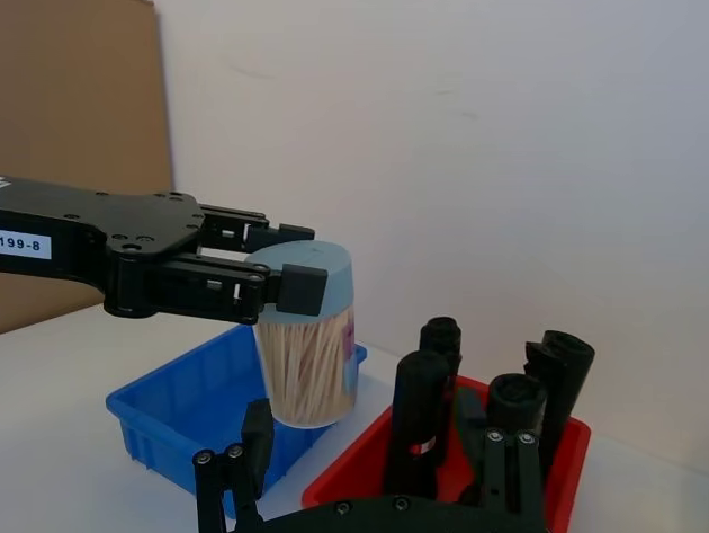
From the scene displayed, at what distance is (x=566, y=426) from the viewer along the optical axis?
438 millimetres

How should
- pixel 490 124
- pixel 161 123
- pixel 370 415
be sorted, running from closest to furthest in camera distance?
pixel 490 124, pixel 370 415, pixel 161 123

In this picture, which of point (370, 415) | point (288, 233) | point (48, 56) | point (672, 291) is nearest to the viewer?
point (288, 233)

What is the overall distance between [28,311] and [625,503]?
0.86 m

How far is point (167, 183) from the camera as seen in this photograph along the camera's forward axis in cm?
82.8

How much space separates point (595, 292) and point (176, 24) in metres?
0.74

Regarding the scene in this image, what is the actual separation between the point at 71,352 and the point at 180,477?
0.33m

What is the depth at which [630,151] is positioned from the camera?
1.369 ft

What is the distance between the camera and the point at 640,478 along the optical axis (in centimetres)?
45.1

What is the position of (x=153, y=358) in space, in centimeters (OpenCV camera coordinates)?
(-28.1, 12.9, 61.7)

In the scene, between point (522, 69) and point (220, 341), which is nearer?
point (522, 69)

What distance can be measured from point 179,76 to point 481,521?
2.696 feet

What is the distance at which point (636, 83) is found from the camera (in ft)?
1.31

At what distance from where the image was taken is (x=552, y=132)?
45.4 centimetres

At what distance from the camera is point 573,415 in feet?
1.72

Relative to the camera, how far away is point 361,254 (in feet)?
2.13

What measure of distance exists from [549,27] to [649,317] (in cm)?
30.5

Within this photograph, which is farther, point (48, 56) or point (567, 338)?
point (48, 56)

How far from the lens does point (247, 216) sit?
24.0cm

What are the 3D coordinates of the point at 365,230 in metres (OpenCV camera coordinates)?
(0.015, -0.051, 0.633)

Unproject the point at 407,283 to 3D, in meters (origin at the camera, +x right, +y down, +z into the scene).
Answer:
(0.074, 0.023, 0.617)

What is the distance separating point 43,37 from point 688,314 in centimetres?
85.9

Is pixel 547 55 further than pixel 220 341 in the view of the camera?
No
